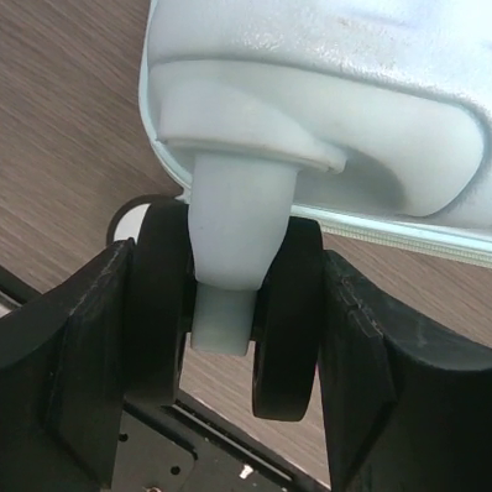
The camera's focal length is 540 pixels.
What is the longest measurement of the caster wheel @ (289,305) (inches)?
1.9 inches

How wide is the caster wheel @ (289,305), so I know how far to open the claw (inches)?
0.6 inches

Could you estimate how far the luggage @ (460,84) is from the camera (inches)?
4.1 inches

